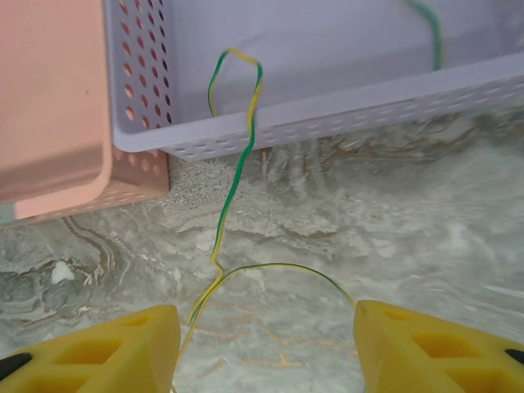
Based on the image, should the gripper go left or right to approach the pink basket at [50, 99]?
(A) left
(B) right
A
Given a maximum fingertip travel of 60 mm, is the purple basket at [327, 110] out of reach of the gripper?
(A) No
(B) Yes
B
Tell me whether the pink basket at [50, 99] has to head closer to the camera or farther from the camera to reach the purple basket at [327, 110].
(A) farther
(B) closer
B
